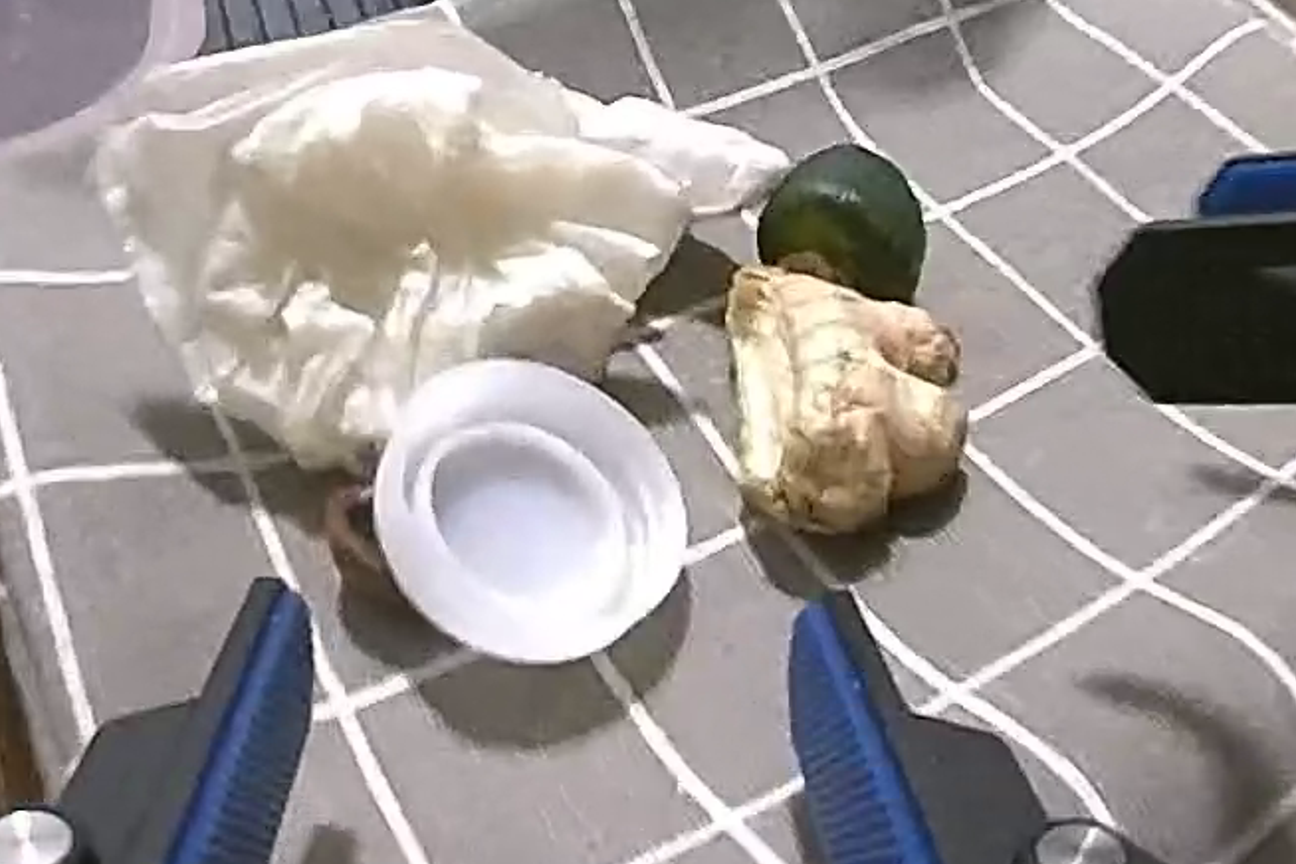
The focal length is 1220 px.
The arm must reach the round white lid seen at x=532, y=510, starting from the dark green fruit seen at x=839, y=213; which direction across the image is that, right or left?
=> left
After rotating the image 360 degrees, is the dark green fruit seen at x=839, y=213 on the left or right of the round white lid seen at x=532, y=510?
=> right
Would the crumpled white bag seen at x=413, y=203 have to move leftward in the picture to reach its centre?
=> no
